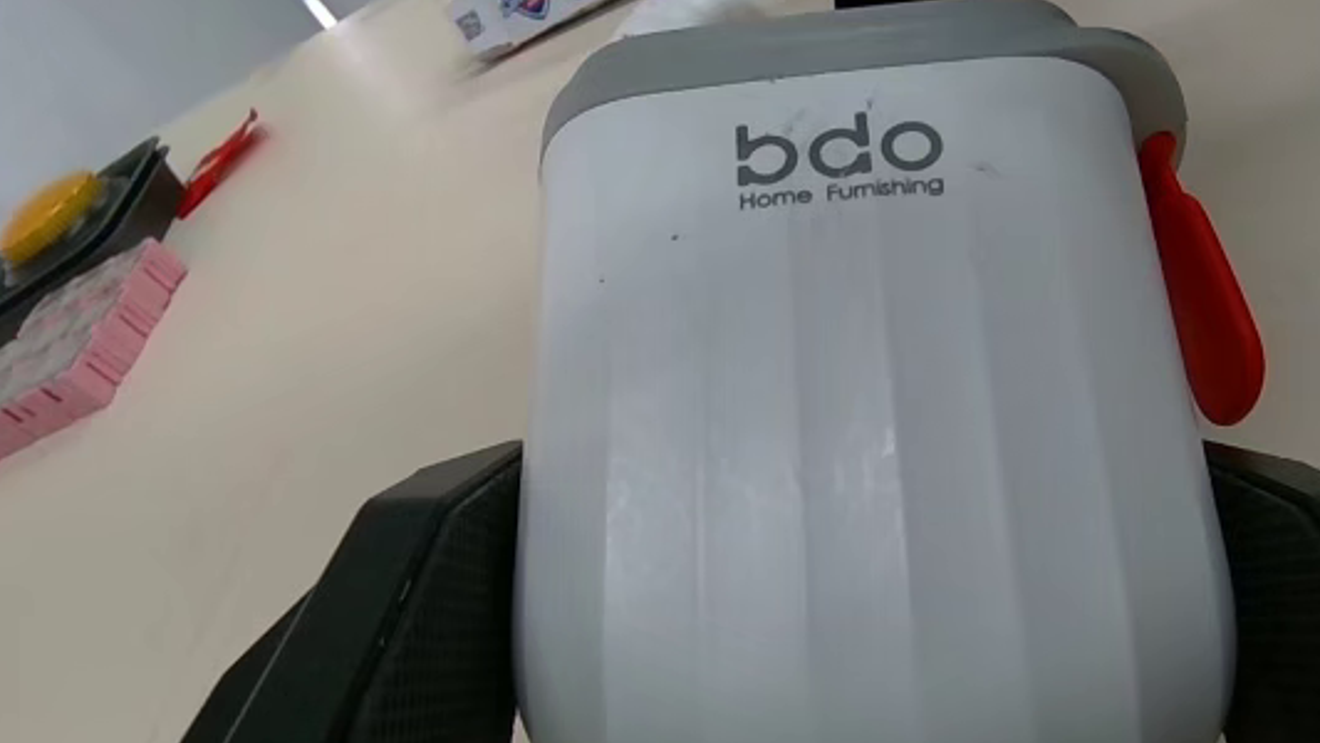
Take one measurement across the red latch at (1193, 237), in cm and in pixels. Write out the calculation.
Real size: about 3.3 cm
Opposite edges: (1168, 136), (1239, 419)
Apparent size = sqrt((1239 - 1168)^2 + (419 - 136)^2) = 292 px
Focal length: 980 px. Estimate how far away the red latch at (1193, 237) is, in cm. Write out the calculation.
Distance = focal length * real size / apparent size = 980 * 3.3 / 292 = 11.1 cm
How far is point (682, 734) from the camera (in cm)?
7.2
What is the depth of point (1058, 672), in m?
0.070
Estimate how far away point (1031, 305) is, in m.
0.082
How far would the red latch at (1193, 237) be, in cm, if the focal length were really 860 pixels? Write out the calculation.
Distance = focal length * real size / apparent size = 860 * 3.3 / 292 = 9.7 cm
